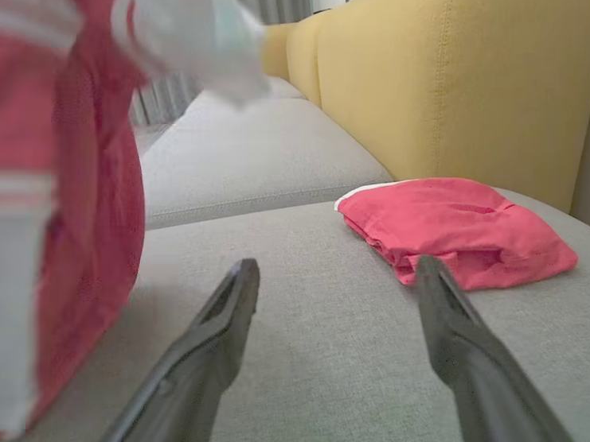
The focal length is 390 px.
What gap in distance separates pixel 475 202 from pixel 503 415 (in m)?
0.359

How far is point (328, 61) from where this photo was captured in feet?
4.490

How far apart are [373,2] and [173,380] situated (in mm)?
965

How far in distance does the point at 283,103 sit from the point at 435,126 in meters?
0.921

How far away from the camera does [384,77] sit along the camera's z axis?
765 mm

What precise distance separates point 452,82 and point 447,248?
37.6cm

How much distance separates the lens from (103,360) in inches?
10.74

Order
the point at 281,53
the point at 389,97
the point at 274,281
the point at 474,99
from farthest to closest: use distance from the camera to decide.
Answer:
the point at 281,53 → the point at 389,97 → the point at 474,99 → the point at 274,281

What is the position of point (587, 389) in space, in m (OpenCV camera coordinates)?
(0.170, 0.098, 0.206)

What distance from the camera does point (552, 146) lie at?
0.623 m

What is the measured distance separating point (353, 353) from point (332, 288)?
0.073 m

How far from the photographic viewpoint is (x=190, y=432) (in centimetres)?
6.8

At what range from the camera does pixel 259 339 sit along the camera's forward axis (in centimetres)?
27.3

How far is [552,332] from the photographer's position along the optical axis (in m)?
0.247

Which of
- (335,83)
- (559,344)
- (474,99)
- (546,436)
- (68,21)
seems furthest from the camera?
(335,83)

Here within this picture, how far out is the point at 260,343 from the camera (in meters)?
0.268

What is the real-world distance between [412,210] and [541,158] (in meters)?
0.431

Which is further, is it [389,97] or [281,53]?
[281,53]

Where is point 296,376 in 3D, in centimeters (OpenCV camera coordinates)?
(0.1, 9.7, 24.1)

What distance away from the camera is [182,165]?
0.790 m

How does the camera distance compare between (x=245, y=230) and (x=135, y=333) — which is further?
(x=245, y=230)

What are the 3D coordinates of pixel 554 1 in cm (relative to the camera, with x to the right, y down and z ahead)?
(37.4, -31.9, 53.7)

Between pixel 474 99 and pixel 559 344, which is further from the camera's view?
pixel 474 99
